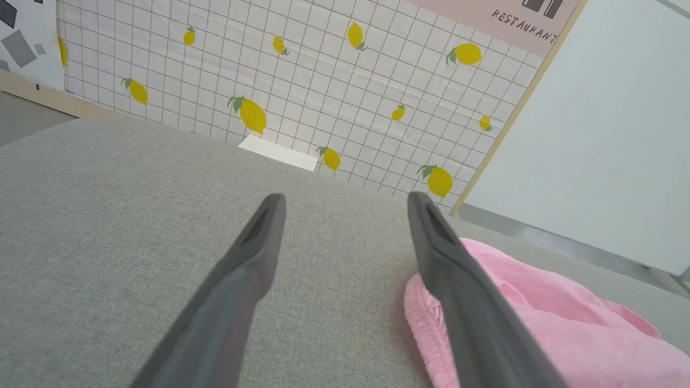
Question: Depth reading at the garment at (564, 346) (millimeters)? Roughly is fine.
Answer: Approx. 242 mm

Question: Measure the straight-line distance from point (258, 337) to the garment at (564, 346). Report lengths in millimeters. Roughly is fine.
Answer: Approx. 226 mm

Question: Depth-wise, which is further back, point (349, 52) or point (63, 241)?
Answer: Point (349, 52)

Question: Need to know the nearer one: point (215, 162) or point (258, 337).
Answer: Point (258, 337)

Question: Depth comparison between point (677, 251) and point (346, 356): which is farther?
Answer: Point (677, 251)

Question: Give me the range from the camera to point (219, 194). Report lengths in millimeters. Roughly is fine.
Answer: Approx. 323 mm

